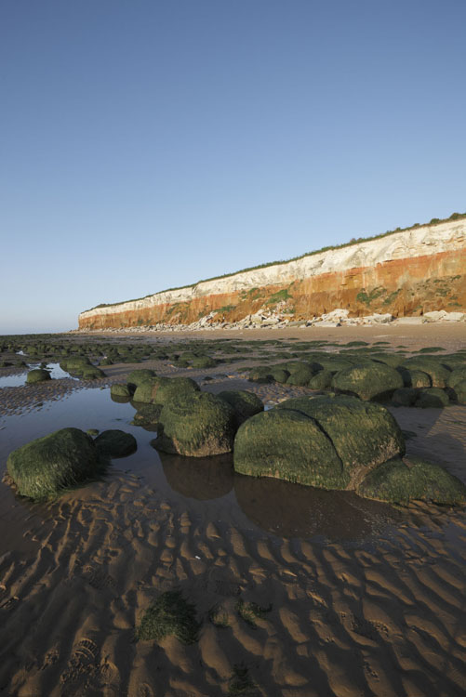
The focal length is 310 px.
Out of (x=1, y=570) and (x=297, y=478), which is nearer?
(x=1, y=570)

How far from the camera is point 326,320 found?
42750mm

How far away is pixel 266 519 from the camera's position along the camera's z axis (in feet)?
15.5

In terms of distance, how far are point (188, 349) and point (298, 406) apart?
75.5 feet

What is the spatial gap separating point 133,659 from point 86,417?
847 centimetres

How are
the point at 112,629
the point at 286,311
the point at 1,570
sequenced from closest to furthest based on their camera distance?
the point at 112,629, the point at 1,570, the point at 286,311

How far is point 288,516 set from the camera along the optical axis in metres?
4.77

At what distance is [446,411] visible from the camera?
362 inches

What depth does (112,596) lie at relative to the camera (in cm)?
336

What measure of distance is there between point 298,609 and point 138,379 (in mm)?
11755

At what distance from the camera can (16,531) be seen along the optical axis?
4582 mm

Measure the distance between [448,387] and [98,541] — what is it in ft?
38.7

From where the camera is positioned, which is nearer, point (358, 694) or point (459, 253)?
point (358, 694)

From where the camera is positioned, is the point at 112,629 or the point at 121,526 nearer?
the point at 112,629

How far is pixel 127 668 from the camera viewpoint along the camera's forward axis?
2.61 m

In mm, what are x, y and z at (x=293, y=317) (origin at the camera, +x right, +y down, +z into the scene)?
(9199, -4741, 47625)

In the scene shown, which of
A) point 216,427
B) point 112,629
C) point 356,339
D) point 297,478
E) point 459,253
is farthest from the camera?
point 459,253

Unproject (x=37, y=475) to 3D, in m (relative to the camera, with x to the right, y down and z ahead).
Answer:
(-3.41, 2.22, 5.46)

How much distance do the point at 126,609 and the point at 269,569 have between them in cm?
159

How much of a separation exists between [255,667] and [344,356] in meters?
17.4

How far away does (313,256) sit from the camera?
161 ft

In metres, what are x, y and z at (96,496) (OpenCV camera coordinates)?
(-2.36, 2.56, 5.41)

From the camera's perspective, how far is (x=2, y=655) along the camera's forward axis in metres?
2.74
